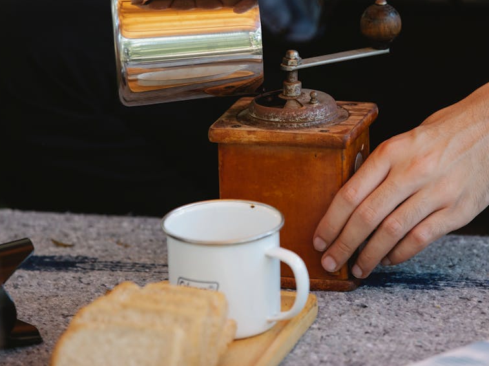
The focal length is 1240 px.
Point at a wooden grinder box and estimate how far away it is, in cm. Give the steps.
Pixel: (294, 173)
Edges: (252, 98), (345, 290)
Apparent span = √((345 − 252)² + (290 − 98)²) = 213 px
Real span ≈ 14.9 cm
Depth = focal length × real span / apparent span = 1240 × 14.9 / 213 = 86.7 cm
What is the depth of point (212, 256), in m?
0.762
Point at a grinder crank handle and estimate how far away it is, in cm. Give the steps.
Pixel: (371, 28)
Edges: (285, 70), (400, 18)
Apparent span = √((400 − 285)² + (70 − 18)²) = 126 px
Real span ≈ 9.1 cm
Depth = focal length × real span / apparent span = 1240 × 9.1 / 126 = 89.6 cm
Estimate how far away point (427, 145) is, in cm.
86.5
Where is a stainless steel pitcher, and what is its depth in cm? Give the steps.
Pixel: (187, 42)
Edges: (115, 45), (261, 40)
Apparent span = √((261 − 115)² + (45 − 40)²) = 146 px
Real span ≈ 10.1 cm
Depth = focal length × real span / apparent span = 1240 × 10.1 / 146 = 85.8 cm
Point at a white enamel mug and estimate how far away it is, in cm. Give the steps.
Pixel: (235, 259)
Edges: (177, 208), (299, 312)
Apparent span = √((299 − 177)² + (312 − 208)²) = 160 px
Real span ≈ 10.1 cm
Depth = focal length × real span / apparent span = 1240 × 10.1 / 160 = 78.3 cm
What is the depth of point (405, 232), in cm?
86.0
